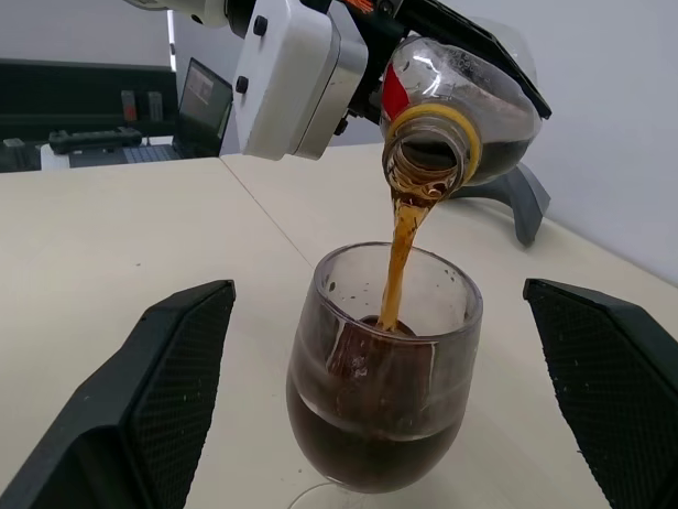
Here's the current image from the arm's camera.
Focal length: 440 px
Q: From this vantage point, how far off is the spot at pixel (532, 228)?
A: 547 mm
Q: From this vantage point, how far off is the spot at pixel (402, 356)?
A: 139 mm
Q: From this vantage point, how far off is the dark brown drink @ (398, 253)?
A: 149 mm
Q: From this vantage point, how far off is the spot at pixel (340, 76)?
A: 133 mm
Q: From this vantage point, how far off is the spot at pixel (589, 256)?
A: 575 mm
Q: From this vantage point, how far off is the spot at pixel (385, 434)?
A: 146 mm
